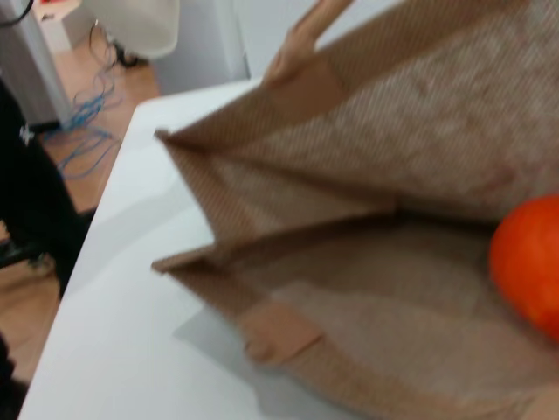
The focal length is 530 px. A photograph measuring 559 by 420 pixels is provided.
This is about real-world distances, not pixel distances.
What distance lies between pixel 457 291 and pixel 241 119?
6.05 inches

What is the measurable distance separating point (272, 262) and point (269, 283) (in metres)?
0.019

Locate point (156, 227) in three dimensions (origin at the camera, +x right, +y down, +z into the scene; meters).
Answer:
(-0.106, 0.014, 0.436)

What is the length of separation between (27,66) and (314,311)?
2287mm

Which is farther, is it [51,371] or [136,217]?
[136,217]

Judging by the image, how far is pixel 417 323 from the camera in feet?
0.935

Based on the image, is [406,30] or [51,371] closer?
[406,30]

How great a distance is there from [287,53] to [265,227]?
96 mm

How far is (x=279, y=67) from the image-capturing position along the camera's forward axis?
0.797 feet

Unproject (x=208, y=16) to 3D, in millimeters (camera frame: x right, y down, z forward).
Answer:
(-115, -290, 793)

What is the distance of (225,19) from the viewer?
0.792m

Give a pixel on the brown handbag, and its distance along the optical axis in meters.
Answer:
(419, 166), 0.272 meters

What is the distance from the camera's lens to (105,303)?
0.367 meters

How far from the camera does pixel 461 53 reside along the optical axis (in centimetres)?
22.6

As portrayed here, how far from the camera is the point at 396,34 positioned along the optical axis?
0.224 meters

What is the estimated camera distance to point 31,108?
7.626 ft

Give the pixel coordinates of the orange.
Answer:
[527, 262]

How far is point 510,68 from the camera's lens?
0.744 feet
